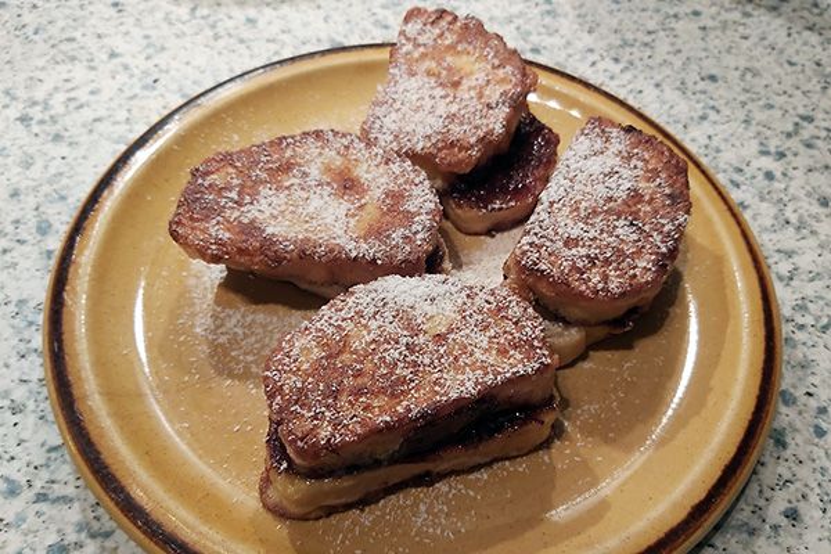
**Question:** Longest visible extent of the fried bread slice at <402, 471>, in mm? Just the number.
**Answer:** 91

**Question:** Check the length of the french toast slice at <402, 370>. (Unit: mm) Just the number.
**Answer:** 86

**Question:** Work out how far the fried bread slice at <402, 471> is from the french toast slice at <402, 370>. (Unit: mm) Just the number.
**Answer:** 32

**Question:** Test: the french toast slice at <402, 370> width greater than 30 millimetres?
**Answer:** yes

